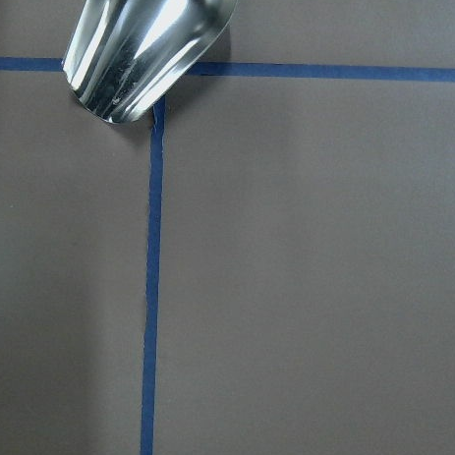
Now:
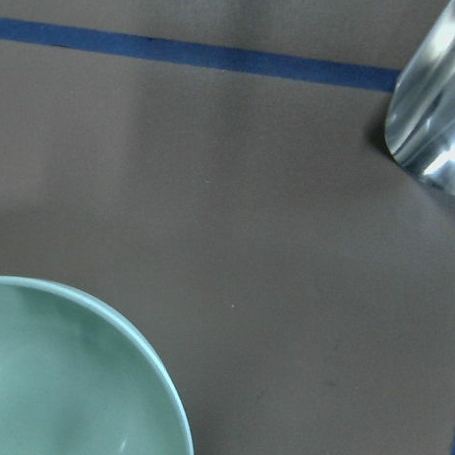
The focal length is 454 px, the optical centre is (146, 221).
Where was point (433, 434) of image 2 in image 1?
[136, 265]
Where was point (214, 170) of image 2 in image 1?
out of view
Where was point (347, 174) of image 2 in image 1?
[64, 120]
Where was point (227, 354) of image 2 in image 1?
[13, 234]
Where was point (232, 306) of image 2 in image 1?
[11, 205]
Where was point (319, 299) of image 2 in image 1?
[60, 194]
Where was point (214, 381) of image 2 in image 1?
[8, 252]
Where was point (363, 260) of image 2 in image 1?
[80, 169]
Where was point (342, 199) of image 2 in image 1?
[63, 135]
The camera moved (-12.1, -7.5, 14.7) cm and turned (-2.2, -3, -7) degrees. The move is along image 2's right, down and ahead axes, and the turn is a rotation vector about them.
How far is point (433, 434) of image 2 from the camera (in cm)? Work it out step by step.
Same point in image 1: (136, 265)
Lens distortion: small
Corrected for the turn = (136, 265) rotated by (2.2, 3, 7) degrees = (156, 247)
Disparity in x = 156 - 433 = -277 px
Pixels from centre = 156 - 146 = 10 px
Depth = (focal length · move right - pixels from centre · move ahead) / disparity = (454 · (-12.1) - 10 · 14.7) / (-277) = (-5493.4 - 147) / (-277) = -5640.4 / (-277) = 20.4 cm
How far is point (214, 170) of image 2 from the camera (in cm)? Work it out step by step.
Same point in image 1: out of view, so can't triangulate
Depth by eye ≈ 20.1 cm
